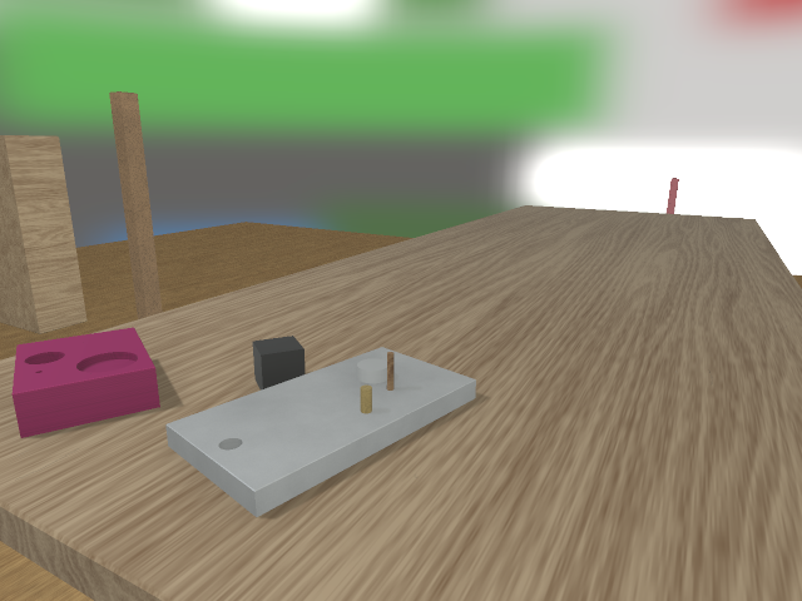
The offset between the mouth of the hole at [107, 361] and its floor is 0.6 cm.
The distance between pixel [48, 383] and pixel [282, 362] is 15.8 cm.
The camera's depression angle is 16 degrees.
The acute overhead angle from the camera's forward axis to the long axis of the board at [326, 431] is 43 degrees.
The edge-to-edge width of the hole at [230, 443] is 1.4 cm.
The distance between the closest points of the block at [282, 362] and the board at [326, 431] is 0.7 cm.
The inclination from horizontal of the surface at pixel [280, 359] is 89 degrees.
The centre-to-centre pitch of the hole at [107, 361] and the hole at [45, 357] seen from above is 5.1 cm.
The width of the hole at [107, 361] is 4.1 cm.
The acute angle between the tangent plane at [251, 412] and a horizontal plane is 0 degrees.
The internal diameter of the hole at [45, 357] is 2.6 cm.
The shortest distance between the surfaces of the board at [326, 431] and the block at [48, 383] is 5.8 cm.
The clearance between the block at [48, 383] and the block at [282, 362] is 7.4 cm.
